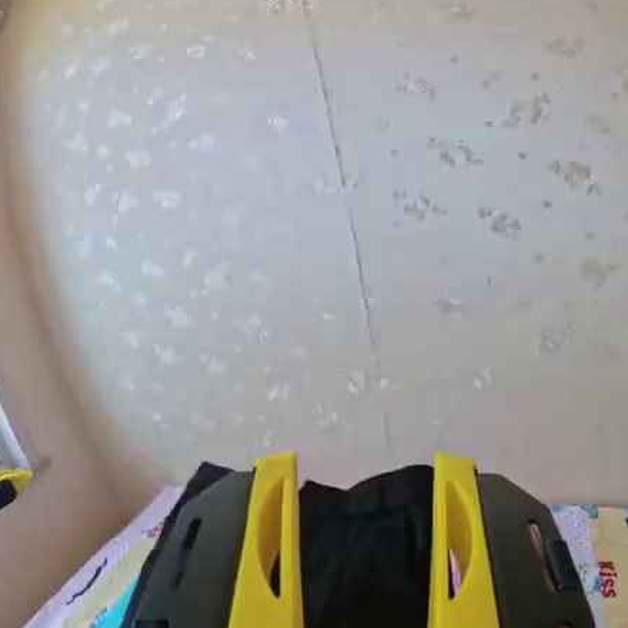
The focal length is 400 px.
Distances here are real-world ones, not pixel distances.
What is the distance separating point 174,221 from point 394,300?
25.12 inches

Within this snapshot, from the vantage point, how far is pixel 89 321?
1361 mm

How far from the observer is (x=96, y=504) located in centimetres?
150.9

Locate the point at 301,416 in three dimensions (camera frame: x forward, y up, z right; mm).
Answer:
(1028, -263, -34)

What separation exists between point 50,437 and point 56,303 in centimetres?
53.2

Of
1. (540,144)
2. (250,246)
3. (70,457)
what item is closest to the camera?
(540,144)

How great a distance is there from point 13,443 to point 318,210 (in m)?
1.379

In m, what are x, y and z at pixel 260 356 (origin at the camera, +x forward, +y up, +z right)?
(1.048, -0.105, -0.139)

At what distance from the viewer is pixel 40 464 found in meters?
1.360

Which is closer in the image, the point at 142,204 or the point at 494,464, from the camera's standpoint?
the point at 494,464

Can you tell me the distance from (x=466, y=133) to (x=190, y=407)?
1042mm

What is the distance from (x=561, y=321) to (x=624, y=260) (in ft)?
0.569

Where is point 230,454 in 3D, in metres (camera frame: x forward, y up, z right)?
(1.192, -0.425, -0.271)

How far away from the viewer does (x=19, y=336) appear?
1386mm

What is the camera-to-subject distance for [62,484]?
143.0cm

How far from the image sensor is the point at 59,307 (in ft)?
4.668

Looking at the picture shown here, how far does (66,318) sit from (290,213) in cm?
102.0

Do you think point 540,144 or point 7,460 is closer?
point 540,144

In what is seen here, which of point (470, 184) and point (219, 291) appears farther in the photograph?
point (219, 291)

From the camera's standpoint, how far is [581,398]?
69.4cm

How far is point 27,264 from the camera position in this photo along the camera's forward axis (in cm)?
145.9

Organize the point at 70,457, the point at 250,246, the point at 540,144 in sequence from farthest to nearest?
the point at 70,457 > the point at 250,246 > the point at 540,144

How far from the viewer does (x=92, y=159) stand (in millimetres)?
1205
